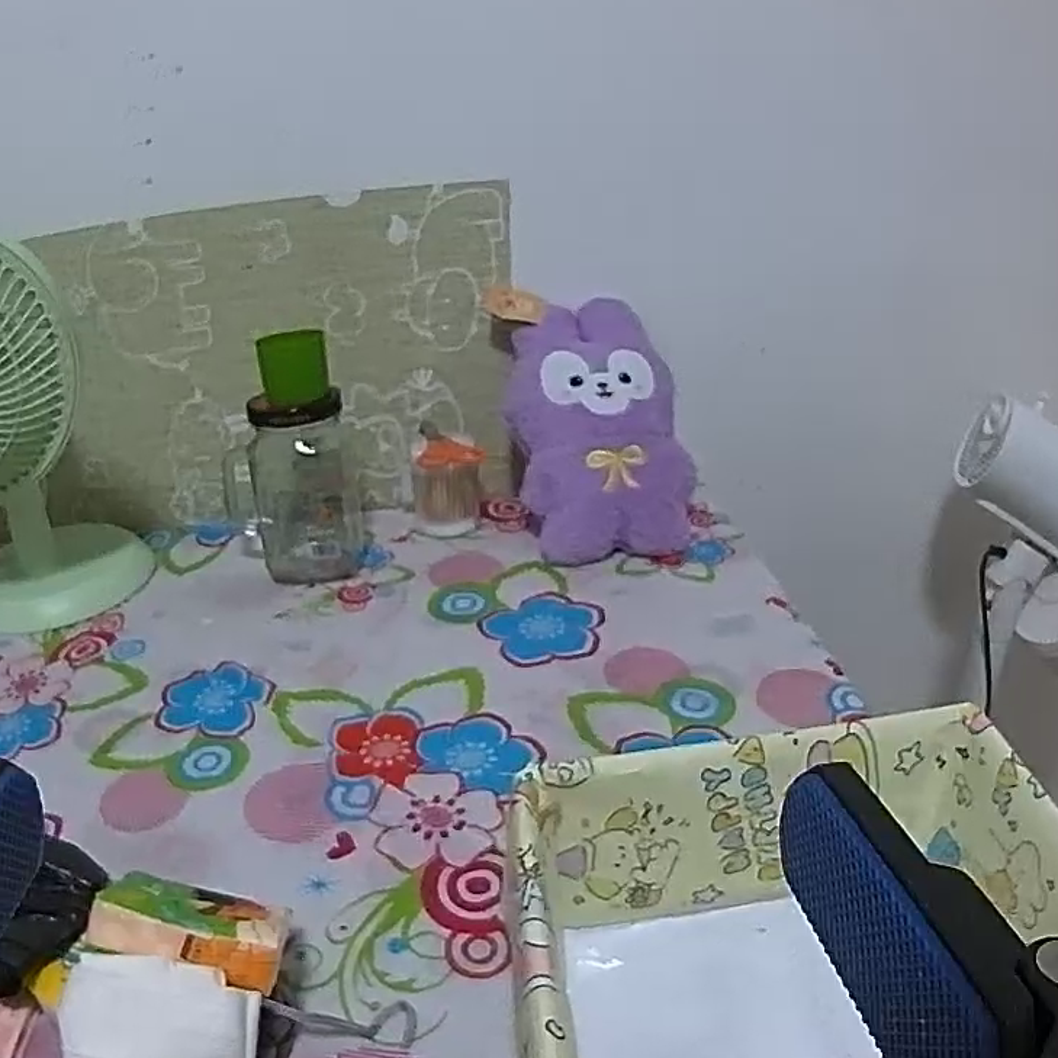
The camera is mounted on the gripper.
If the green lid at (x=290, y=362) is struck on the side facing away from the purple plush toy at (x=589, y=401), which way does it get knocked from the camera's view, right or left?
a. right
b. left

a

In this frame rotated by 180 degrees, is the green lid at (x=290, y=362) to the right or left of the purple plush toy at (x=589, y=401)?
a. right
b. left

a

